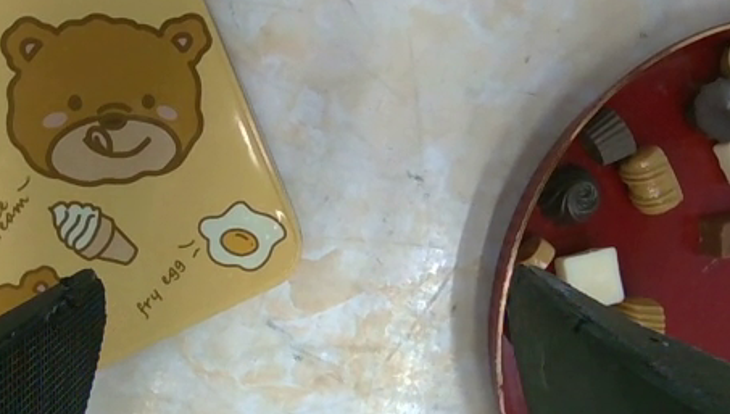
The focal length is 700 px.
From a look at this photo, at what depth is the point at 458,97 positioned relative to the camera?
13.07 inches

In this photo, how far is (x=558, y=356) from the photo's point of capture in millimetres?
123

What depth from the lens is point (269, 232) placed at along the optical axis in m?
0.303

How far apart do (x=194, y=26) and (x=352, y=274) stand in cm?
13.2

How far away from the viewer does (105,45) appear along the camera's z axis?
0.900ft

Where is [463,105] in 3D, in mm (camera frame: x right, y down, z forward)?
(45, -48, 333)

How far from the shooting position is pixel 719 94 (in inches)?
13.47

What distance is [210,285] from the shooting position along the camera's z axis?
29.8 cm

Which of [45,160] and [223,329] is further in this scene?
[223,329]

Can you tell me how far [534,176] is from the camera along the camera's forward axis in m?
0.338

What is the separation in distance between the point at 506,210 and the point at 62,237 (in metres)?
0.205

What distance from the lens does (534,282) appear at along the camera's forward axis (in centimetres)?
13.6

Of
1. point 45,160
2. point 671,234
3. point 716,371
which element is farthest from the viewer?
point 671,234

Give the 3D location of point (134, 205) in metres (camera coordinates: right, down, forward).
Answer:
(-0.097, -0.001, 0.285)

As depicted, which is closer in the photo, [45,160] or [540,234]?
[45,160]

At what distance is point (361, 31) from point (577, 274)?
15.1cm

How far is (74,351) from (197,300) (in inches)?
6.80

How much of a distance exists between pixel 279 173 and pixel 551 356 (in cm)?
20.5

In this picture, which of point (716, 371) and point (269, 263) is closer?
point (716, 371)

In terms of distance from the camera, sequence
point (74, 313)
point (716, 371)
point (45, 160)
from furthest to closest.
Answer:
point (45, 160)
point (74, 313)
point (716, 371)

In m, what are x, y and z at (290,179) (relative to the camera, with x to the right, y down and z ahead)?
(-0.034, -0.012, 0.315)

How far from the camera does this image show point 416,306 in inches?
13.31

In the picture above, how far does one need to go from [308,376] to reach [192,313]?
0.216 feet
